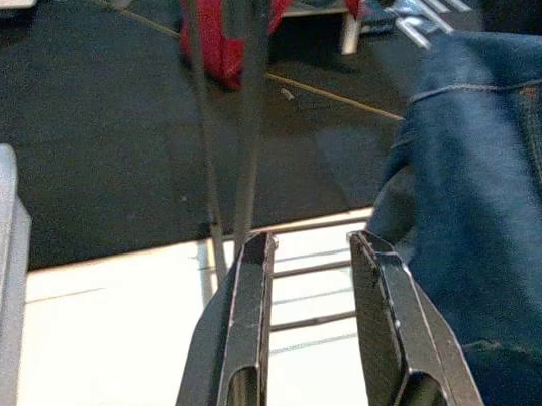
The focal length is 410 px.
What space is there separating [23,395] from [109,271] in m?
0.273

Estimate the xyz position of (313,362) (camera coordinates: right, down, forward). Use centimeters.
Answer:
(8.5, 31.4, 81.9)

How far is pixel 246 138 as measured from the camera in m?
0.357

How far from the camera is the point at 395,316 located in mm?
74

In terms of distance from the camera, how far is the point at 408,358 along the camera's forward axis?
0.222 feet

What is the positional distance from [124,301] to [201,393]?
0.906m

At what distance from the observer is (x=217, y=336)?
0.072 meters

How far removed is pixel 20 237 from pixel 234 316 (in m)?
0.824

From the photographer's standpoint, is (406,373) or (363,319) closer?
(406,373)

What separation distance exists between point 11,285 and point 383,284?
764mm

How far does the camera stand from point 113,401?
2.538 ft

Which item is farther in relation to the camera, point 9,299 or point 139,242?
point 139,242

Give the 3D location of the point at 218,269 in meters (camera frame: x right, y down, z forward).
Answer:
(-0.102, 0.130, 0.823)

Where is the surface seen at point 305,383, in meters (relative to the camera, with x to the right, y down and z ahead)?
(0.066, 0.343, 0.792)

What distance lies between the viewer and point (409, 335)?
7.1 centimetres

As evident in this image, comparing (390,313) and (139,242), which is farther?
(139,242)

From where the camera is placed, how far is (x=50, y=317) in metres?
0.872

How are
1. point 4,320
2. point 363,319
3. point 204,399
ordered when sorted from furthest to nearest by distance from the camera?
point 4,320 > point 363,319 > point 204,399

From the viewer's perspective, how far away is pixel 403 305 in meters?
0.076

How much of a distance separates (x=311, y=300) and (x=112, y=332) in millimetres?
418

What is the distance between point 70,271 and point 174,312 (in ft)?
0.860

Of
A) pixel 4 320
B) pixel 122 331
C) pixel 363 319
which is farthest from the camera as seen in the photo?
pixel 122 331

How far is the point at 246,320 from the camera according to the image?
74mm
